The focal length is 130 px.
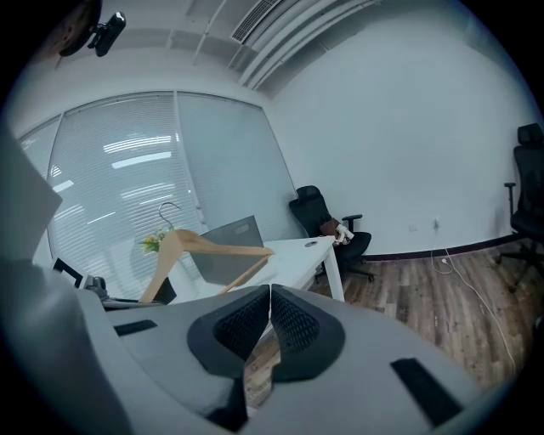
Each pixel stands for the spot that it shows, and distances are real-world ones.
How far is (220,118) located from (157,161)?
2.390 ft

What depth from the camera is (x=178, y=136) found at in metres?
0.741

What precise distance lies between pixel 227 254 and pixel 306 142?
1592 millimetres

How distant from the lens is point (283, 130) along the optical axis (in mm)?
1520

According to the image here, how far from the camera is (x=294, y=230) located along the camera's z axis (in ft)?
4.540

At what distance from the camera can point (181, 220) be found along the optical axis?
0.718 meters

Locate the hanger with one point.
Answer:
(204, 249)

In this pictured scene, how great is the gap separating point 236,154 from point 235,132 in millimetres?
269

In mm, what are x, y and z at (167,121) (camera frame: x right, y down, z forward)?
(-821, -770, 691)

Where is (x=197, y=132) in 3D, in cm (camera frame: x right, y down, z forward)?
(-61.0, -70.2, 84.4)

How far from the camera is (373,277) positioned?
1012 millimetres

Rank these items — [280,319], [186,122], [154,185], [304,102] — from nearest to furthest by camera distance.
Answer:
[280,319], [154,185], [186,122], [304,102]

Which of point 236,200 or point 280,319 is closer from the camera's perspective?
point 280,319

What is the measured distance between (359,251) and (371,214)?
0.505 meters

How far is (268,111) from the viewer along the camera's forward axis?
1.443m

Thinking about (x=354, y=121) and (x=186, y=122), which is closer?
(x=186, y=122)

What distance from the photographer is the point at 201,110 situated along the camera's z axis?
2.880 feet

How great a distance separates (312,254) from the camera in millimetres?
529
